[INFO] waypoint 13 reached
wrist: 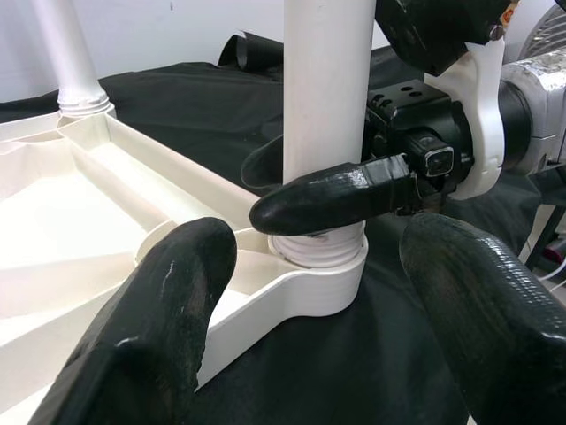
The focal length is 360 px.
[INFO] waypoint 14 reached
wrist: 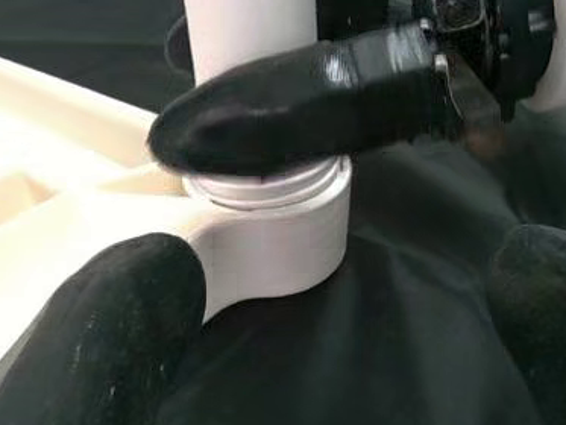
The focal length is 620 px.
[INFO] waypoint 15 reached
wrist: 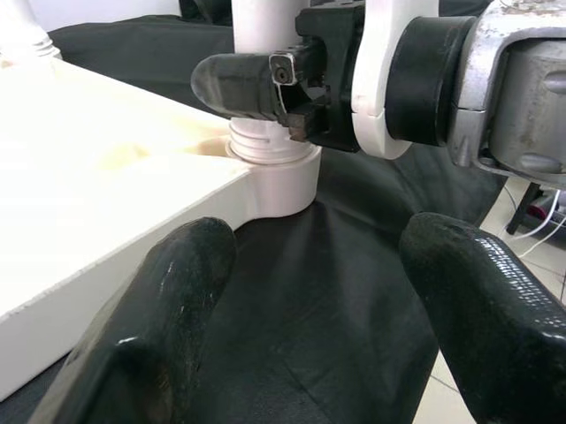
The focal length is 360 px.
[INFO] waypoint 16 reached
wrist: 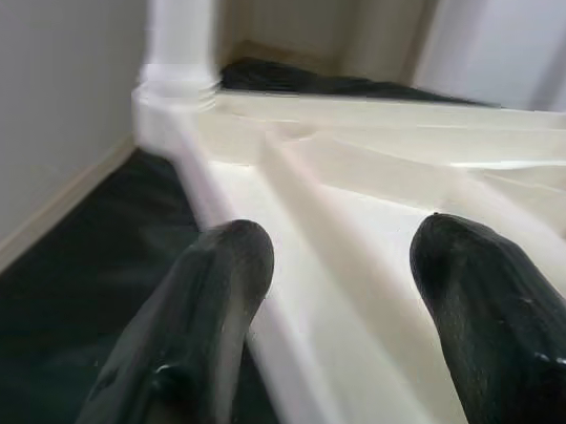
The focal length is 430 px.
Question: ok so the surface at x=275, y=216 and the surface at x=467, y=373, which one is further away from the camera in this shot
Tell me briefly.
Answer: The surface at x=275, y=216 is the more distant one.

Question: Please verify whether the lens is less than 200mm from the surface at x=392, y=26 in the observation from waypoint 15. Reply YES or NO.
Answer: YES

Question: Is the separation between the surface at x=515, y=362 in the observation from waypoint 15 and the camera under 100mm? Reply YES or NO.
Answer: YES

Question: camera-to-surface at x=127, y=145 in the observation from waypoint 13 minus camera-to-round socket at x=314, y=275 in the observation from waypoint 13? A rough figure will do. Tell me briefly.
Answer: About 157mm further away.

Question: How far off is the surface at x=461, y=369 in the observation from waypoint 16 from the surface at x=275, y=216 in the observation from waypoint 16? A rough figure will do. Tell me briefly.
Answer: Somewhere around 141mm.

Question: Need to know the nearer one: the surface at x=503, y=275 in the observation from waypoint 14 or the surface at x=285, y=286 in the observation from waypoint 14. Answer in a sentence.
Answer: The surface at x=503, y=275 in the observation from waypoint 14 is nearer the lens.

